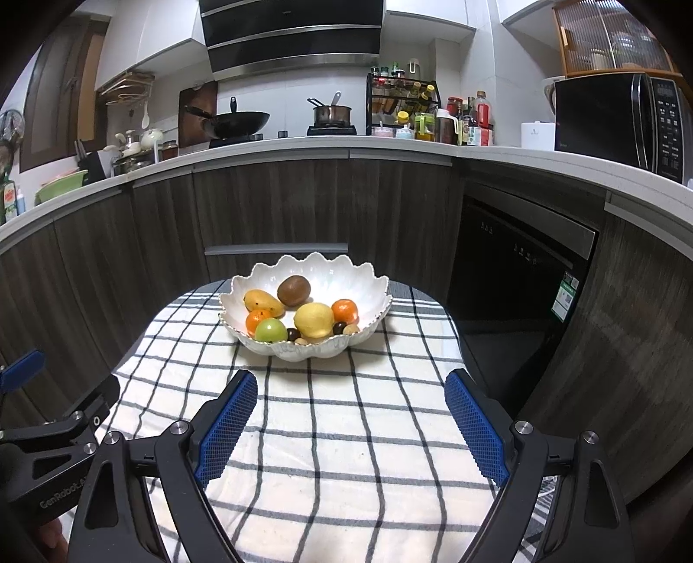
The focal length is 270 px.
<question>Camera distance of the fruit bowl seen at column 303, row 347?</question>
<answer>Around 322 millimeters.</answer>
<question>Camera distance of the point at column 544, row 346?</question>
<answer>Around 430 millimeters.</answer>
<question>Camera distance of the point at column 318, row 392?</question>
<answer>Around 334 millimeters.</answer>
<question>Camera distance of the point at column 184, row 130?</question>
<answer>Around 1120 millimeters.</answer>
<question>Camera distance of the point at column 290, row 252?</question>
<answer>Around 969 millimeters.</answer>
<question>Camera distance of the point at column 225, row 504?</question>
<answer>Around 184 millimeters.</answer>
